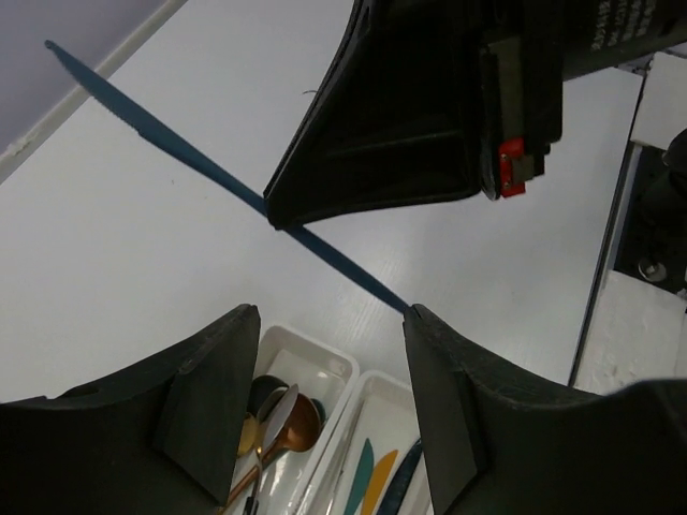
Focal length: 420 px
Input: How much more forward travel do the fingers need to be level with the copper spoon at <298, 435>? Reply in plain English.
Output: Along where the gripper points, the separation between its tips and the copper spoon at <298, 435> is 2.9 cm.
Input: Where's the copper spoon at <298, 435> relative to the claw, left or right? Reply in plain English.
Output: In this image, the copper spoon at <298, 435> sits on the gripper's left.
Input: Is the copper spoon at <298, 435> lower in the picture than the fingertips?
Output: Yes.
